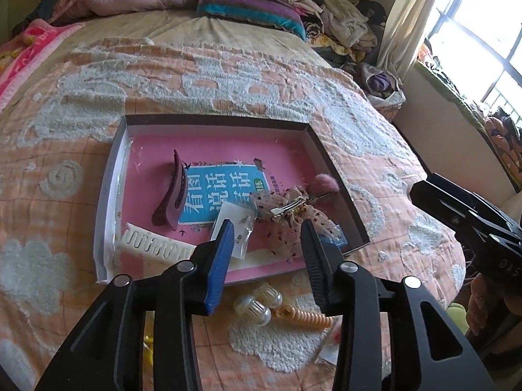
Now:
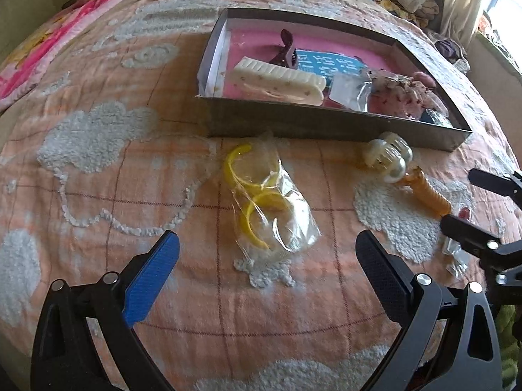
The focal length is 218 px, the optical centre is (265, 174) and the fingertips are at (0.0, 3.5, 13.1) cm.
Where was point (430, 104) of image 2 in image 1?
[319, 229]
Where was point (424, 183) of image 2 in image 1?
[294, 315]
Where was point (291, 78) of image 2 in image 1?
[165, 255]
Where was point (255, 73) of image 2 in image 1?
[136, 250]
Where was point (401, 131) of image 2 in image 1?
[272, 279]
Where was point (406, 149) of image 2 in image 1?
[275, 297]
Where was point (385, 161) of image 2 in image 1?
[251, 315]
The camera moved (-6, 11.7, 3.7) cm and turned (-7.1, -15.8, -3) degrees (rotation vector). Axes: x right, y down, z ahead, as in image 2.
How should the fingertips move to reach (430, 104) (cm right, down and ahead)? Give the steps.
Match in image 1: (319, 229)
Lens distortion: too large to triangulate
Depth by eye ≈ 17.7 cm
Right of the camera ≈ 17.8 cm
Down from the camera ≈ -7.5 cm
Offset = (right, down, depth) - fingertips = (17.8, -7.5, 17.7) - (0.0, 3.5, 13.1) = (17.8, -11.0, 4.6) cm
Between the fingers? no
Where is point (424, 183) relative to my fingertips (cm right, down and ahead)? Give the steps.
Match in image 1: (294, 315)
Lens distortion: too large to triangulate
Depth by eye ≈ 14.9 cm
Right of the camera ≈ 13.4 cm
Down from the camera ≈ 0.8 cm
Offset = (right, down, depth) - fingertips = (13.4, 0.8, 14.9) - (0.0, 3.5, 13.1) = (13.4, -2.7, 1.8) cm
Between the fingers? no
